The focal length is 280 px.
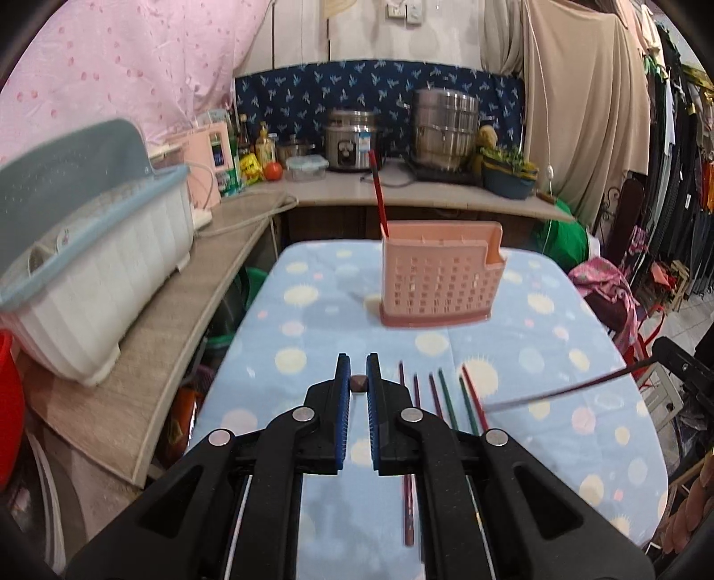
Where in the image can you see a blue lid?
[95,156]

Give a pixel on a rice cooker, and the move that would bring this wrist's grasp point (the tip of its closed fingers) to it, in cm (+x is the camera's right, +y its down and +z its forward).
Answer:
(350, 141), offset (-2.7, -60.2, 81.3)

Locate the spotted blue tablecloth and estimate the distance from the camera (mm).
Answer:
(558, 357), 341 mm

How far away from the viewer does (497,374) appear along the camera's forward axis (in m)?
0.335

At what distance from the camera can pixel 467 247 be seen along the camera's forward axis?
0.335m

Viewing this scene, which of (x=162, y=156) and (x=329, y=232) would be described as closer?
(x=162, y=156)

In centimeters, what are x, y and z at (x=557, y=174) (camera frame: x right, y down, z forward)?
(108.0, -62.4, 109.9)

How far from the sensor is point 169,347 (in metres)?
0.293

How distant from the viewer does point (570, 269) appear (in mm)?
975

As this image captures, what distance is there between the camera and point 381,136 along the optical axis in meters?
1.006

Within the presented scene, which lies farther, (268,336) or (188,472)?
(268,336)

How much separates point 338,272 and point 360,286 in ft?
0.205

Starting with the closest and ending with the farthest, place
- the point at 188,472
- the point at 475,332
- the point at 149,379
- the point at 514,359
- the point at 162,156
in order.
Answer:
the point at 188,472 → the point at 149,379 → the point at 514,359 → the point at 475,332 → the point at 162,156

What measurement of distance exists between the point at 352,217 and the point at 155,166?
2.173ft

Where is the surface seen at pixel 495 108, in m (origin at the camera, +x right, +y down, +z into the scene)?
(0.678, -0.894, 1.015)

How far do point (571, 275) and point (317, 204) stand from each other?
1065 millimetres

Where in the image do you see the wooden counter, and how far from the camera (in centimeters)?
(188, 339), 30.6 centimeters

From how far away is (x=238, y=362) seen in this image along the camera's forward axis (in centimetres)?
36.1

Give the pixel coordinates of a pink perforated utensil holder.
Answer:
(440, 286)

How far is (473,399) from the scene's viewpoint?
0.308m

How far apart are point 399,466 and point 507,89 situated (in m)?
1.550

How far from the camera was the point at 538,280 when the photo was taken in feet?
1.670
